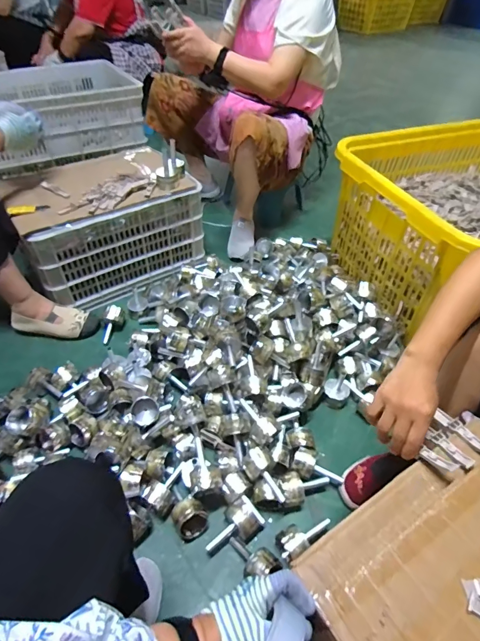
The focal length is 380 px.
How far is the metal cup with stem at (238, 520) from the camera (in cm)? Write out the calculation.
Opposite edges: (207, 554), (257, 509)
Actual size ≈ 12.9 cm
Apparent size = sqrt((257 - 207)^2 + (554 - 509)^2) = 67 px
Distance = focal length * actual size / apparent size = 380 * 12.9 / 67 = 73.2 cm
